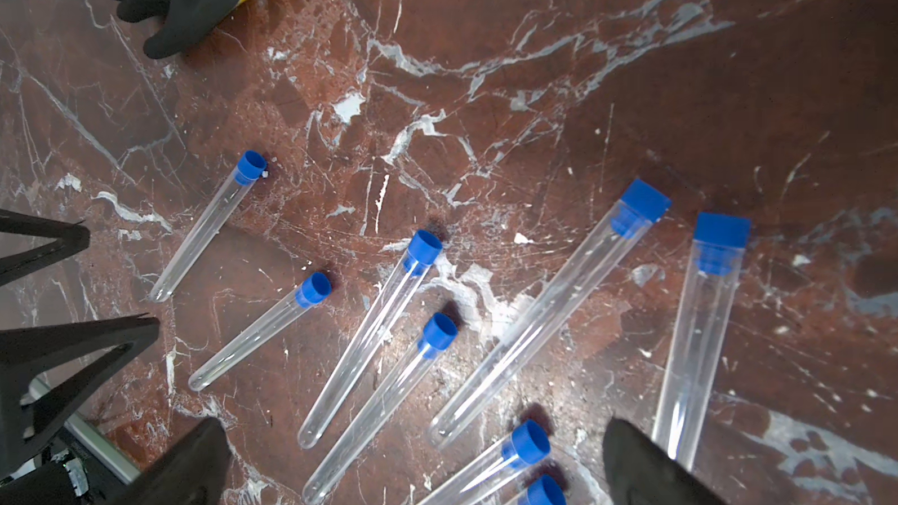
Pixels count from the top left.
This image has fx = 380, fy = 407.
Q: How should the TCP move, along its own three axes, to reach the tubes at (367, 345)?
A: left: 2.8 cm; down: 7.6 cm; forward: 10.7 cm
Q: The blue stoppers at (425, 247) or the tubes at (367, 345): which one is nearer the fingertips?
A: blue stoppers
